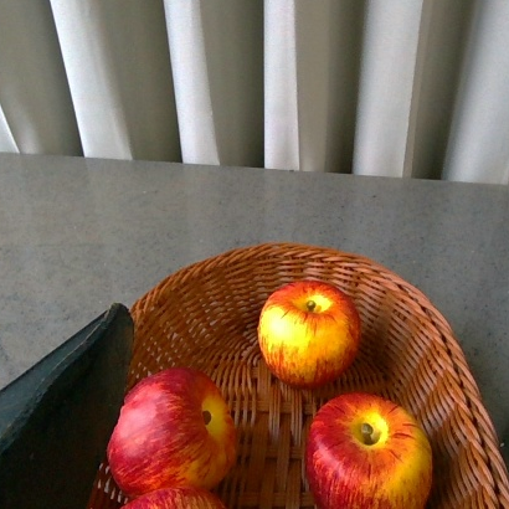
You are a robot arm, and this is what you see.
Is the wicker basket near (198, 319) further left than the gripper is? Yes
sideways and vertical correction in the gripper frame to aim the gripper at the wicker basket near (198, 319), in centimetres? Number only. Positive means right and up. (-7.7, -20.1)
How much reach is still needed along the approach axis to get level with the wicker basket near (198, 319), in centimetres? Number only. 22.8
